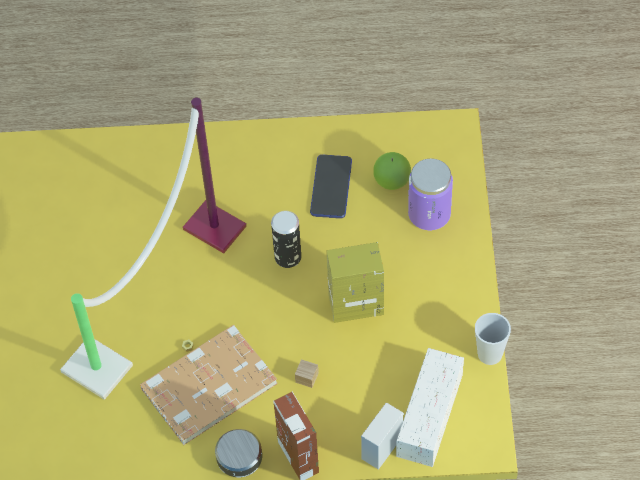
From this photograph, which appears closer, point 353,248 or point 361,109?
point 353,248

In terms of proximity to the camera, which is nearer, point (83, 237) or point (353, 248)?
point (353, 248)

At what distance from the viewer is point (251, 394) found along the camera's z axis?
3.355 meters

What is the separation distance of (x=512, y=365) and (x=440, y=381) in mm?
989

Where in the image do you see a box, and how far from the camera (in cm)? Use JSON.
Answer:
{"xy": [381, 435], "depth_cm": 321.4}

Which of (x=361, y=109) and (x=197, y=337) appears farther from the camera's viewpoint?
(x=361, y=109)

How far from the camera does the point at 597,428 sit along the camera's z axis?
4167 mm

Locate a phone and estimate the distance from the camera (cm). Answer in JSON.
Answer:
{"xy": [331, 186], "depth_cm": 360.7}

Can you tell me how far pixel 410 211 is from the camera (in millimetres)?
3537

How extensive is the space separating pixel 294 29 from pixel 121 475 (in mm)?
1835

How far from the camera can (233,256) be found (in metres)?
3.537

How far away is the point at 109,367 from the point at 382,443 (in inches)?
21.82

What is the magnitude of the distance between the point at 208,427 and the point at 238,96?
1540 millimetres

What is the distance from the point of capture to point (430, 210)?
3.487m

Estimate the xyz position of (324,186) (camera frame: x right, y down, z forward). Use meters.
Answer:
(0.009, -0.107, 3.608)

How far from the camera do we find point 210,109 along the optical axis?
4679 millimetres

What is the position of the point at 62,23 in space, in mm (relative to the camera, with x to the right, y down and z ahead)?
(-693, -583, 4844)

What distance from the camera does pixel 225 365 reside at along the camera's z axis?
338.8cm

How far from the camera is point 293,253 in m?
3.474
